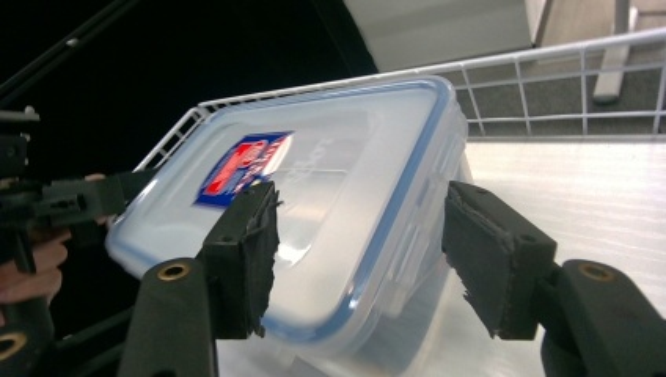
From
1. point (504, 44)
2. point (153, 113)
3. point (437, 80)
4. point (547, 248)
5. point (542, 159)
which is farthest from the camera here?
point (504, 44)

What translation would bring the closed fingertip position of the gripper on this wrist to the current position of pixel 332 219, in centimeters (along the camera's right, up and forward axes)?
(-0.9, -0.5, 1.4)

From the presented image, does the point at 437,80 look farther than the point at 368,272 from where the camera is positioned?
Yes

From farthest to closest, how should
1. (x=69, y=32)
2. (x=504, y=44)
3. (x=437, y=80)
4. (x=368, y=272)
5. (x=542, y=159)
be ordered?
1. (x=504, y=44)
2. (x=69, y=32)
3. (x=542, y=159)
4. (x=437, y=80)
5. (x=368, y=272)

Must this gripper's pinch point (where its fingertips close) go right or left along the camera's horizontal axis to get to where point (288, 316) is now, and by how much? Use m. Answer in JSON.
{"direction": "left", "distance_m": 0.023}

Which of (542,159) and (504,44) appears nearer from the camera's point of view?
(542,159)

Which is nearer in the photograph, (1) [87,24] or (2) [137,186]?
(2) [137,186]

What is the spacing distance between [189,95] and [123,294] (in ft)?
2.298

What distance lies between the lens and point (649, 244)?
293 millimetres

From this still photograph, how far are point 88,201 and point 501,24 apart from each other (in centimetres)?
177.7

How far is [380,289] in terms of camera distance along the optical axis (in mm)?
107

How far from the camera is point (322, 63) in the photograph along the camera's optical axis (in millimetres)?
1438

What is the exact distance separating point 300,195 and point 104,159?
1.102 meters

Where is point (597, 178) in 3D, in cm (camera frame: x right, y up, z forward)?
(27.6, 1.0, 35.2)

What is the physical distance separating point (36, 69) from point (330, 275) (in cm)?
115.0

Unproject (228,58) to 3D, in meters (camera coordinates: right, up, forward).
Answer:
(-0.398, 0.496, 1.305)

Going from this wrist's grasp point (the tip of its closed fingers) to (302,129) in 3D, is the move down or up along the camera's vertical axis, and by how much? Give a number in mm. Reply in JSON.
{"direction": "up", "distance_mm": 37}

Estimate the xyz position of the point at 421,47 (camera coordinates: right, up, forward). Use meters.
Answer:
(0.469, 0.737, 1.789)

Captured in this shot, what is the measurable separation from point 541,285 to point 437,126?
0.257ft

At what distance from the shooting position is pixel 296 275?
11.6 cm

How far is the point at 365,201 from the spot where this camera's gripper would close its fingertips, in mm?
12

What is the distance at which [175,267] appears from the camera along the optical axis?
72 mm

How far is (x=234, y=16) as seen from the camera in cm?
128.9

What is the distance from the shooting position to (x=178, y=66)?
1.163 metres

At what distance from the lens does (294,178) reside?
15.3 cm

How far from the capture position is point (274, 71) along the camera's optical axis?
4.820 ft

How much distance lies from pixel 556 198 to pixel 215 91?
1203mm
